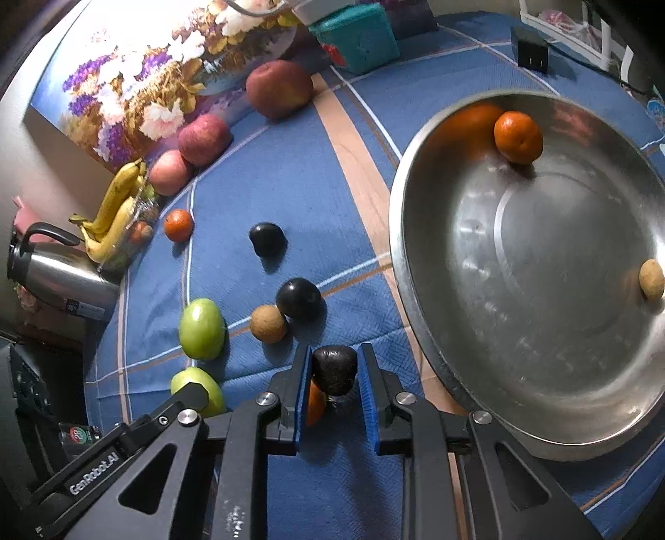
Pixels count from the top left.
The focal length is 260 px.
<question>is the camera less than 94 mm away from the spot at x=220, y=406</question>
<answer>Nope</answer>
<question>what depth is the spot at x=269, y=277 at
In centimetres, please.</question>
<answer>About 19.2 cm</answer>
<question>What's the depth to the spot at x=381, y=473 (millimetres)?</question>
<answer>About 119 mm</answer>
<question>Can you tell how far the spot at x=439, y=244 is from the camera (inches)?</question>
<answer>About 5.4 in</answer>
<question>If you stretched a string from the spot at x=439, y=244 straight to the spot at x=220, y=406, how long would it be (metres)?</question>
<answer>About 0.178 m</answer>
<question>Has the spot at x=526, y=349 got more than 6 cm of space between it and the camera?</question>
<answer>Yep</answer>
